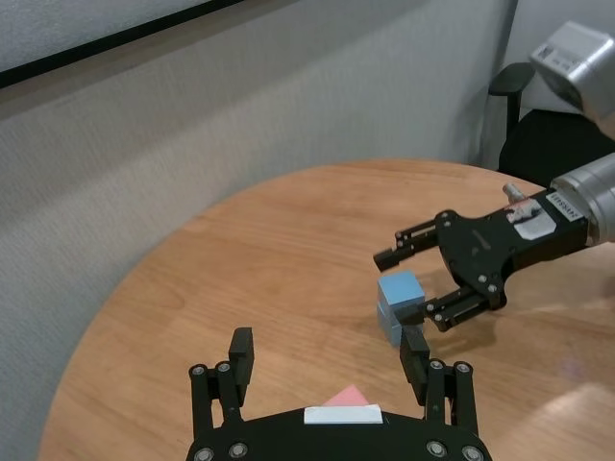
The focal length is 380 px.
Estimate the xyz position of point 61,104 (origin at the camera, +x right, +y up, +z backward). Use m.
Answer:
(-0.245, 0.132, -0.380)

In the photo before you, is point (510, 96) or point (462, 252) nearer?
point (462, 252)

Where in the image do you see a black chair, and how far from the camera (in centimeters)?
(548, 134), 110.7 centimeters

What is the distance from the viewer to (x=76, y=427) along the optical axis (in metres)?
0.329

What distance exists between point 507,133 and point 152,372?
1243 mm

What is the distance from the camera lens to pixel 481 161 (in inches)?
56.88

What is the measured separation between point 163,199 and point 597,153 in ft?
3.638

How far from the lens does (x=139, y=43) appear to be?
1.361 ft

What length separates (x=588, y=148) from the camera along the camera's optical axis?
102.3 cm

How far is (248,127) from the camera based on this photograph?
22.37 inches

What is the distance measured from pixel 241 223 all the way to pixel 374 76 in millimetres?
453

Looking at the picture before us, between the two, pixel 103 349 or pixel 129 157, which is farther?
pixel 129 157

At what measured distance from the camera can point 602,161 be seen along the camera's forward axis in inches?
10.86

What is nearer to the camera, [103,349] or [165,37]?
[103,349]

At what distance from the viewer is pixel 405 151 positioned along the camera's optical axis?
0.969m

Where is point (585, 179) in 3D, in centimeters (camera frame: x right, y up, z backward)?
(20.6, 4.0, -27.2)

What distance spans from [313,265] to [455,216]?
0.558 ft

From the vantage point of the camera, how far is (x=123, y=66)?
0.411 meters
